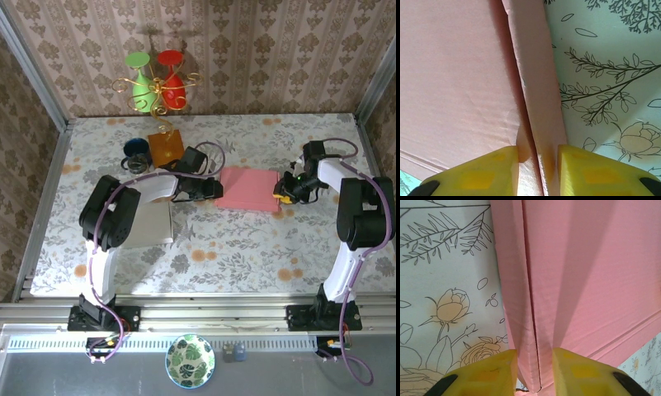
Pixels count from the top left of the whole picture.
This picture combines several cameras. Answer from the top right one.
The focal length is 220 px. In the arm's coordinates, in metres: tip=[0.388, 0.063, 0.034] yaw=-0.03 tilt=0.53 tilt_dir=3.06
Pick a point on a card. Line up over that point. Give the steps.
Card: at (428, 51)
Going straight down, the gripper lands at: (541, 152)
Offset right in the picture: about -0.064 m
Offset up in the picture: about 0.037 m
Picture right, in the arm's axes = (cos(yaw), sin(yaw)) = (cos(-0.03), sin(-0.03)) = (1.000, -0.030)
Picture up, in the arm's axes = (-sin(yaw), cos(yaw)) = (0.030, 1.000)
Move = offset right * picture right + offset up * picture up = -0.064 * (1.000, -0.030) + 0.037 * (0.030, 1.000) = (-0.063, 0.039) m
Target = tip + move = (0.388, 0.063) + (-0.063, 0.039) = (0.325, 0.102) m
Distance to move = sqrt((-0.063)^2 + 0.039^2) = 0.074 m
Lined up before moving (within 0.02 m)? 0.074 >= 0.02, so no
